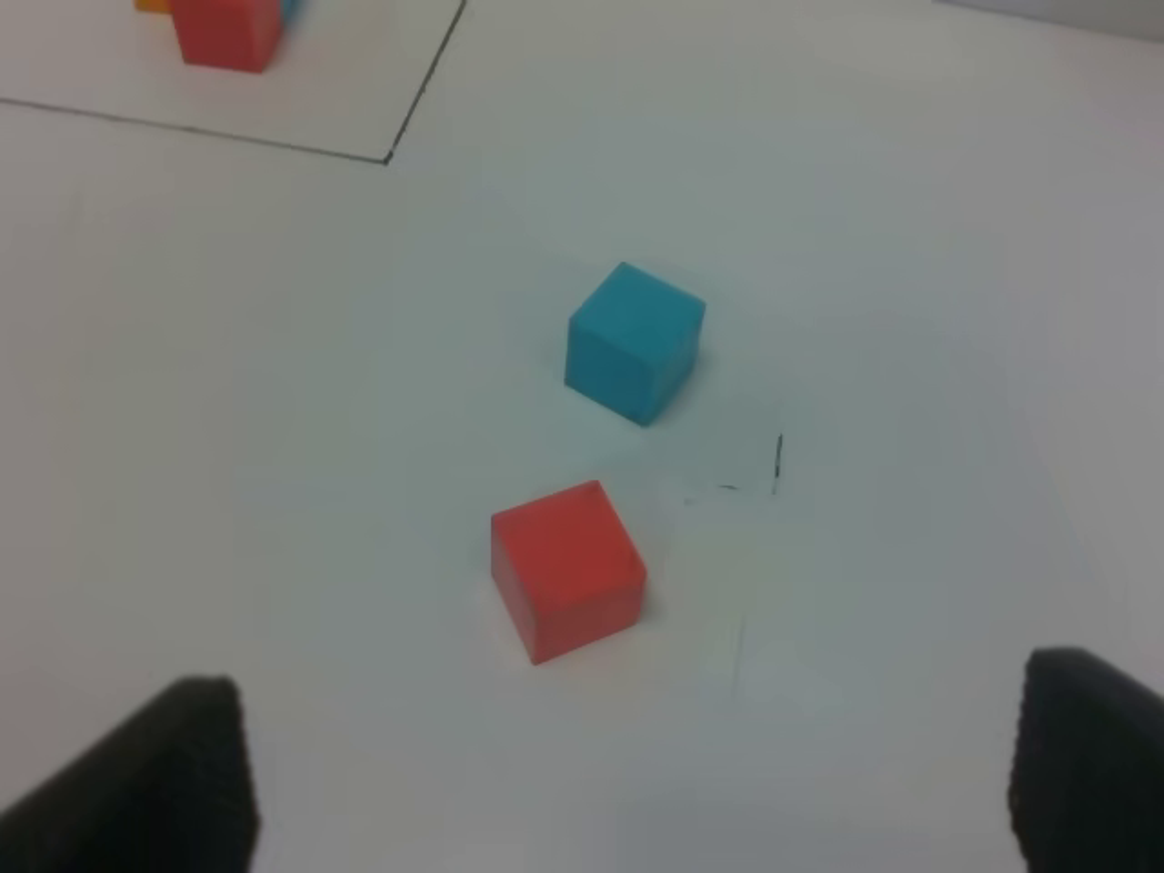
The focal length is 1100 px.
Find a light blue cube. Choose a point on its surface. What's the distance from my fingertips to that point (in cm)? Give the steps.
Where the fingertips would meet: pixel (608, 713), depth ≈ 12.0 cm
Light blue cube: pixel (635, 339), depth ≈ 41.4 cm
Ahead = object depth - fingertip depth = 41.4 - 12.0 = 29.4 cm
Right of the fingertips ≈ 1.6 cm
Down from the fingertips ≈ -6.7 cm
Distance = √(ahead² + right² + down²) = √(29.4² + 1.6² + (-6.7)²) = 30.2 cm
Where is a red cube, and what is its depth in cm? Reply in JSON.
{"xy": [568, 570], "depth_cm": 35.3}
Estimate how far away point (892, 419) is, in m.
0.452
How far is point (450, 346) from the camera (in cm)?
45.6
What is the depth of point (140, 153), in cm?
51.2
